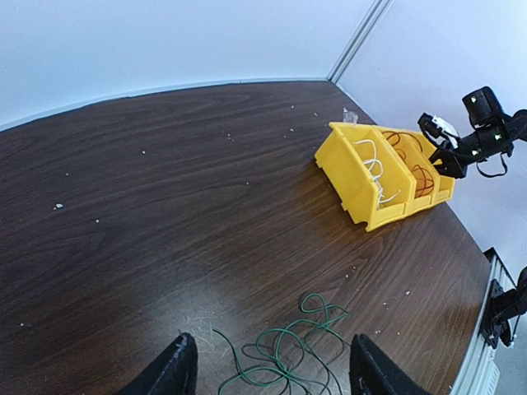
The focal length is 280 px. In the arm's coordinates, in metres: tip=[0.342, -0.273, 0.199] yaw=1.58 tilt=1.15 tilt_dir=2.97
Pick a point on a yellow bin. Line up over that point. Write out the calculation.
Yellow bin: pixel (377, 168)
Where the gripper would land: (201, 374)
Offset right in the picture ≈ 0.258 m
Offset up in the picture ≈ 0.339 m
Picture right, in the arm's axes = (cos(yaw), sin(yaw)) = (cos(1.58), sin(1.58)) = (-0.009, 1.000)
Picture up, in the arm's axes = (-sin(yaw), cos(yaw)) = (-1.000, -0.009)
Move = offset right × picture right + offset up × picture up = 0.258 × (-0.009, 1.000) + 0.339 × (-1.000, -0.009) = (-0.341, 0.255) m
Target = tip + move = (0.342, -0.273) + (-0.341, 0.255) = (0.001, -0.018) m
Distance to move = √((-0.341)² + 0.255²) = 0.426 m
Lined up already (within 0.02 m)? 0.426 ≥ 0.02, so no
